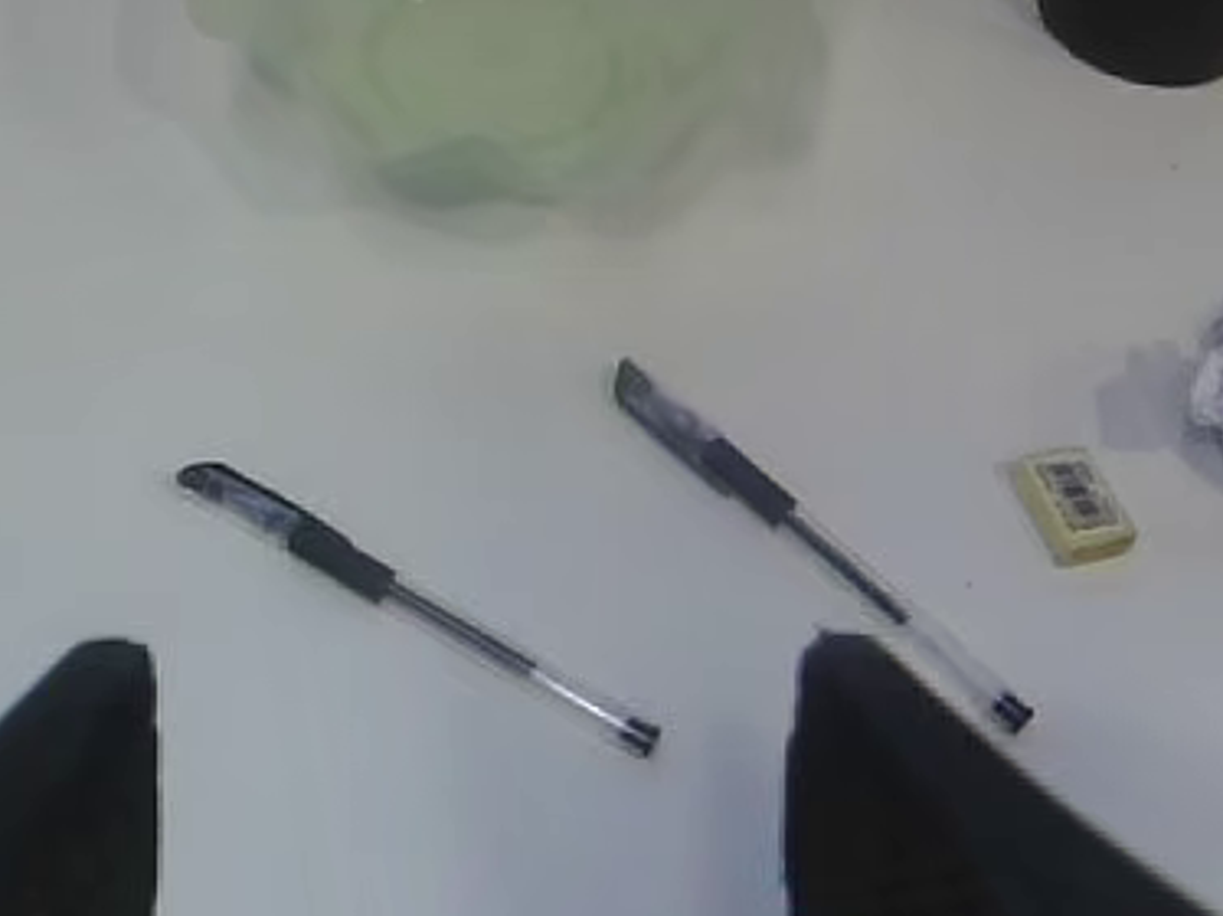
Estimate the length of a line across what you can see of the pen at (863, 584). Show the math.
True size ≈ 14.7 cm
Endpoints: (615, 374), (1024, 721)
Size in pixels = √((1024 - 615)² + (721 - 374)²) = 536 px
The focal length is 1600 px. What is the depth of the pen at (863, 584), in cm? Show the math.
Distance from the camera = focal length × true size / size in pixels = 1600 × 14.7 / 536 = 43.9 cm
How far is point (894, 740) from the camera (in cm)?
9.9
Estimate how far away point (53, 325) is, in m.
0.492
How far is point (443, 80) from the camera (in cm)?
56.8
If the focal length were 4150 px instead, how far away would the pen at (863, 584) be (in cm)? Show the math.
Distance from the camera = focal length × true size / size in pixels = 4150 × 14.7 / 536 = 113.8 cm
